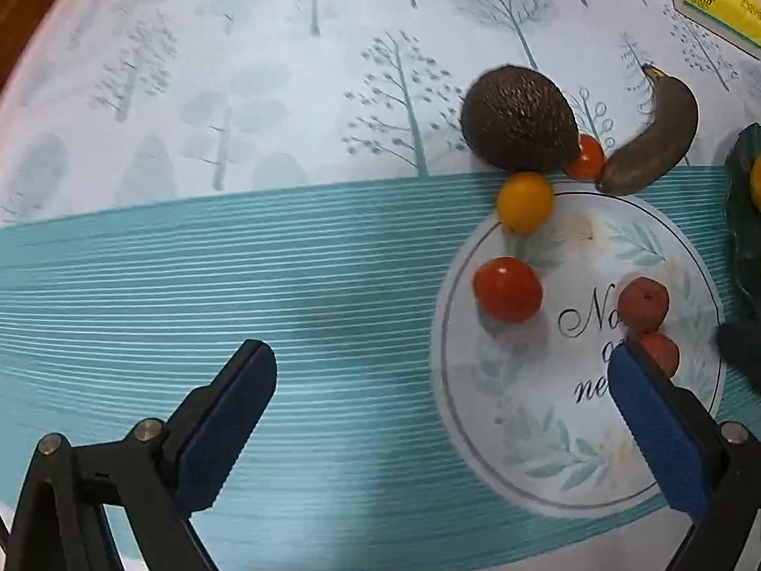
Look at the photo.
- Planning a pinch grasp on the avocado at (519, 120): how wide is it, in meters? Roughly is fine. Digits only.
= 0.06
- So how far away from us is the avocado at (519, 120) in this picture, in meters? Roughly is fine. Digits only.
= 0.20
